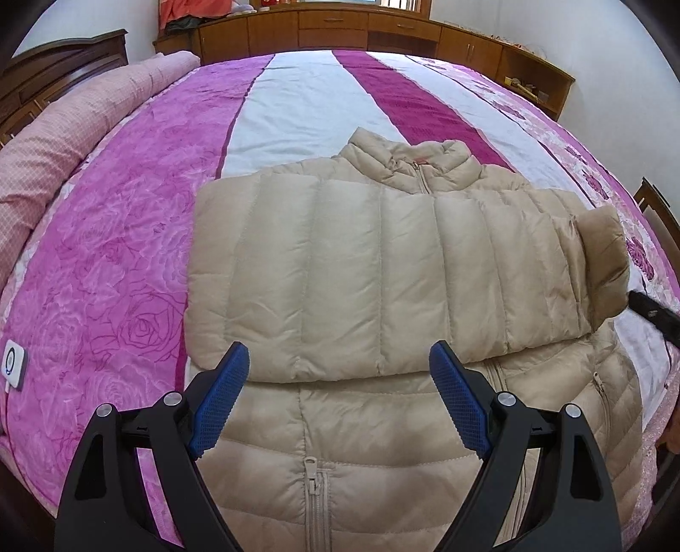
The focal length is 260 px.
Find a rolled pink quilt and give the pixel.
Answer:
(55, 140)

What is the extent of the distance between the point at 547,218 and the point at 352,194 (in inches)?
7.92

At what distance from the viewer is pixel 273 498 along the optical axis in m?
0.110

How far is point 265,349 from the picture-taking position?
0.150m

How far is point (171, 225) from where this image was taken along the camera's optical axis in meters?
0.261

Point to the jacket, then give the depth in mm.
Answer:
(382, 271), 169 mm

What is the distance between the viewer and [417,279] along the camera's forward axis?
16.8cm

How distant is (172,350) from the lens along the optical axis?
0.177m

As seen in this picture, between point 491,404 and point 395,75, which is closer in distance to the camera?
point 491,404

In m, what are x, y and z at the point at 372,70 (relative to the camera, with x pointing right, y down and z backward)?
(0.118, -0.701, -0.675)

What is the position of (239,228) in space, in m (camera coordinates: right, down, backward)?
(-0.070, -0.036, -0.177)

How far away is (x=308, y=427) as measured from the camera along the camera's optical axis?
139 millimetres

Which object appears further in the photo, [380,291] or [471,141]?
[471,141]

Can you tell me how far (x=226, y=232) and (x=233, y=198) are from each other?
0.032 m

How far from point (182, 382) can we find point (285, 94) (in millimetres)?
597

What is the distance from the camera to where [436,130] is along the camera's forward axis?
15.72 inches

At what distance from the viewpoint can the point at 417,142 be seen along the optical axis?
0.369 meters

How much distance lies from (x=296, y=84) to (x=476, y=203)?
59.3 centimetres

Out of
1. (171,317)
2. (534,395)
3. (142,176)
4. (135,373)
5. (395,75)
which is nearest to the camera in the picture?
(534,395)

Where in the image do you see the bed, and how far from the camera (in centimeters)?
(127,263), 22.8 centimeters
